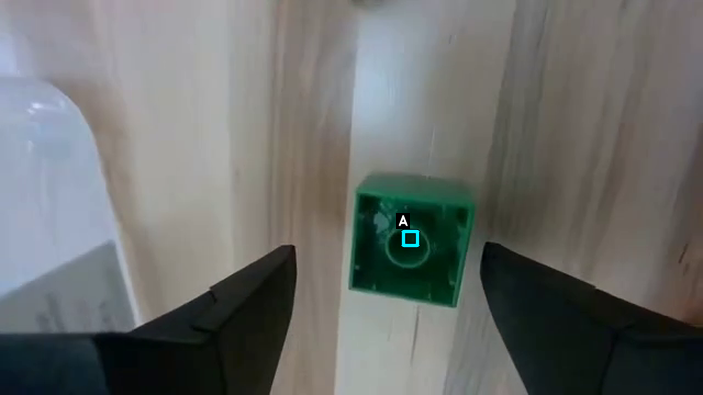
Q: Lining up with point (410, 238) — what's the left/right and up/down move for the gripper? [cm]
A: right by 0.5 centimetres, then up by 1.2 centimetres
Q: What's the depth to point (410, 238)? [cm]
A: 9.9 centimetres
